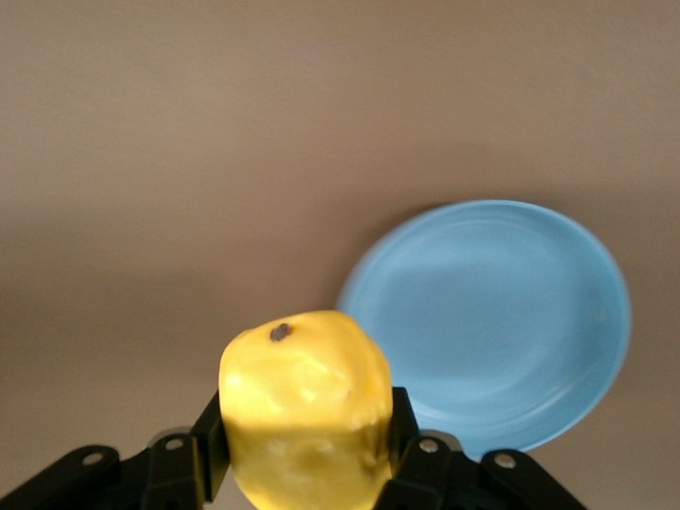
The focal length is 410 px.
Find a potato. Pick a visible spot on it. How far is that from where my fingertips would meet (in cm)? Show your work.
Where the fingertips would meet: pixel (315, 406), depth ≈ 16.4 cm
Potato: pixel (305, 408), depth ≈ 11.7 cm
Forward = object depth − fingertip depth = 11.7 − 16.4 = -4.7 cm
Right of the fingertips ≈ 0.0 cm
Down from the fingertips ≈ -1.6 cm
Total distance = √(forward² + right² + down²) = √((-4.7)² + 0.0² + (-1.6)²) = 5.0 cm
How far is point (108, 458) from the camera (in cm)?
10.7
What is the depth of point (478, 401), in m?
0.308
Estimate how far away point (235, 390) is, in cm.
12.2
